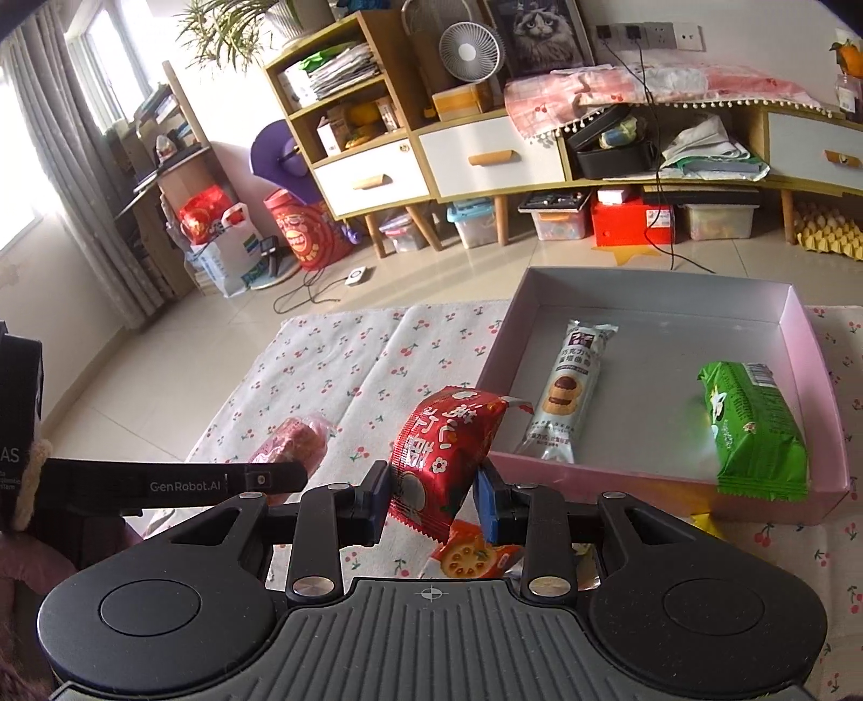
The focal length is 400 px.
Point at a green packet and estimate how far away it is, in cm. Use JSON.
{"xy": [756, 434], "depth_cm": 15.3}
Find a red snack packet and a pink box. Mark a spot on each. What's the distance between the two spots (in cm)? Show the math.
Red snack packet: pixel (438, 451), depth ≈ 12.2 cm
Pink box: pixel (645, 441), depth ≈ 24.2 cm
Difference across the image ≈ 14.4 cm
Depth difference = 24.2 − 12.2 = 12.0 cm
Distance = √(difference across the image² + depth difference²) = √(14.4² + 12.0²) = 18.7 cm
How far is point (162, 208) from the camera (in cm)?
144.3
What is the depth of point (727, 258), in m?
0.786
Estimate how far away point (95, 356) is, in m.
1.845
